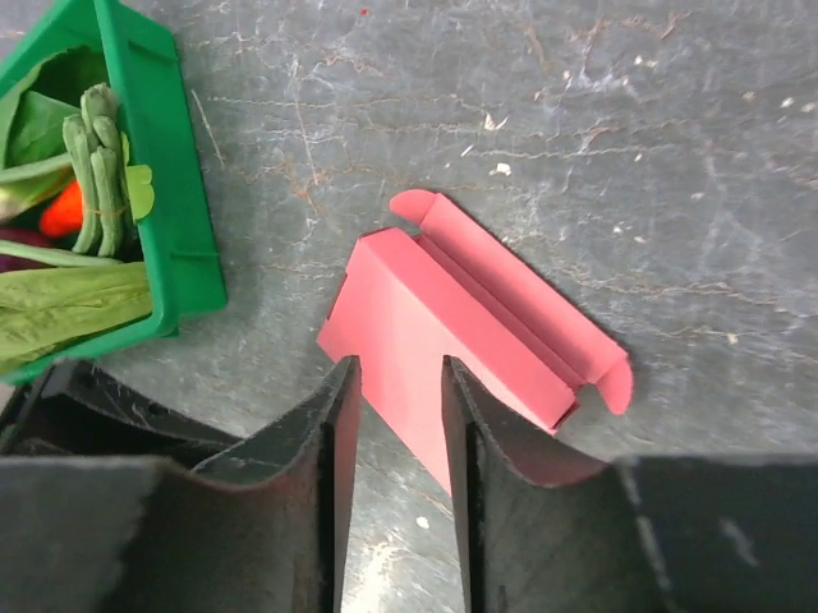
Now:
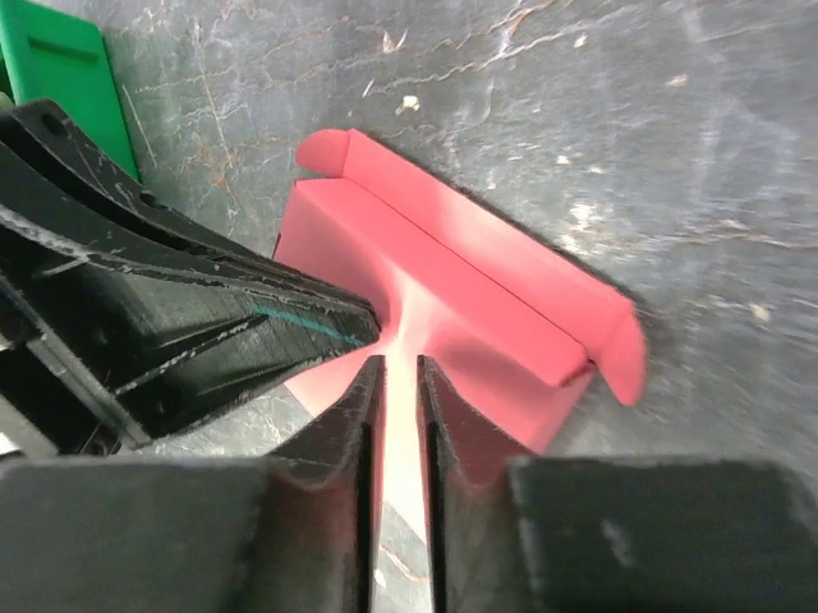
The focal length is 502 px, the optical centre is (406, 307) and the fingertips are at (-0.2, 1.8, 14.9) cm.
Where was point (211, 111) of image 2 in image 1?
[300, 134]
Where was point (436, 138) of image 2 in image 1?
[522, 198]
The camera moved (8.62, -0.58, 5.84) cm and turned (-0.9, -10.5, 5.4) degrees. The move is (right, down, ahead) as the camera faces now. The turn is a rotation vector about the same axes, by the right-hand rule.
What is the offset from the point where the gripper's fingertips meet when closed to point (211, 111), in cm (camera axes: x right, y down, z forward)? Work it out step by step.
Match in image 1: (300, 134)
Lens distortion: small
Corrected for the turn = (300, 134) rotated by (0.9, 10.5, -5.4) degrees = (377, 136)
Parallax in x = 377 − 211 = 166 px
Pixels from centre = 377 − 406 = -29 px
Depth = (focal length × move right − pixels from centre × move ahead) / parallax = (502 × 8.62 − (-29) × 5.84) / 166 = (4327.24 − (-169.36)) / 166 = 4496.6 / 166 = 27.1 cm
Right of the camera ≈ -10.7 cm
Down from the camera ≈ -10.7 cm
Offset = (right, down, depth) − fingertips = (-10.7, -10.7, 27.1) − (-0.2, 1.8, 14.9) = (-10.5, -12.5, 12.2) cm
Would closing now pinch that exact spot? no
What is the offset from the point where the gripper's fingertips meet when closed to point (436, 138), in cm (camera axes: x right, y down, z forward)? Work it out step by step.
Match in image 1: (522, 198)
Lens distortion: small
Corrected for the turn = (522, 198) rotated by (0.9, 10.5, -5.4) degrees = (613, 167)
Parallax in x = 613 − 436 = 177 px
Pixels from centre = 613 − 406 = 207 px
Depth = (focal length × move right − pixels from centre × move ahead) / parallax = (502 × 8.62 − 207 × 5.84) / 177 = (4327.24 − 1208.88) / 177 = 3118.36 / 177 = 17.6 cm
Right of the camera = (x − centre x) × depth / focal length = (436 − 406) × 17.6 / 502 = 1.1 cm
Down from the camera = (y − centre y) × depth / focal length = (138 − 307) × 17.6 / 502 = -5.9 cm
Offset = (right, down, depth) − fingertips = (1.1, -5.9, 17.6) − (-0.2, 1.8, 14.9) = (1.3, -7.7, 2.7) cm
Would closing now pinch that exact spot? no
